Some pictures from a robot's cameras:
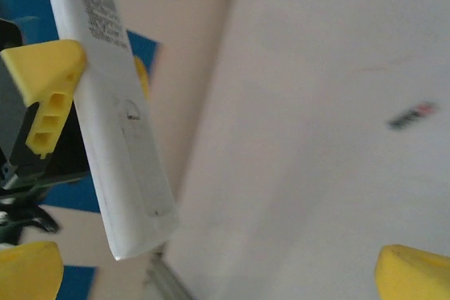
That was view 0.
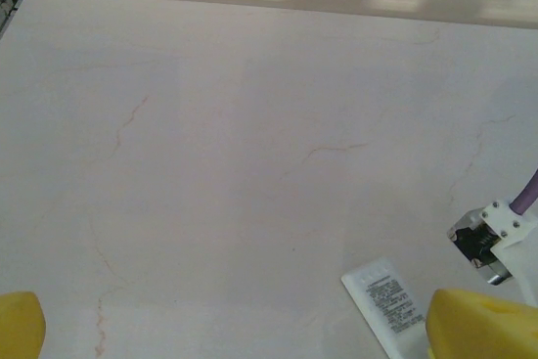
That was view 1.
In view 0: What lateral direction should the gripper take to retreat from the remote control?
right
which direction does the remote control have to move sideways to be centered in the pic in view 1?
left
